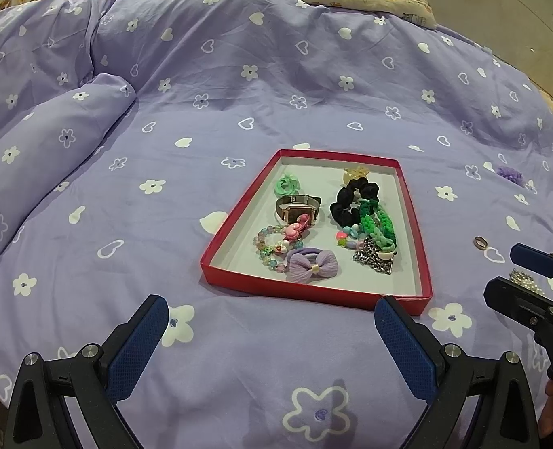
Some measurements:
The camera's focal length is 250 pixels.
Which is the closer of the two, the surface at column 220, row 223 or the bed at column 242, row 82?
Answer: Going with the surface at column 220, row 223.
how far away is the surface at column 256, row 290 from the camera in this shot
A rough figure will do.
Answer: I'd estimate 215 millimetres.
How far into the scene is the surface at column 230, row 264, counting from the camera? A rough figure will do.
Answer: I'd estimate 256 millimetres.
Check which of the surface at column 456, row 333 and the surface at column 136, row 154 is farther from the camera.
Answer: It would be the surface at column 136, row 154.
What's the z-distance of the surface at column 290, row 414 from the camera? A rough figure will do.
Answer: 122 millimetres from the camera.
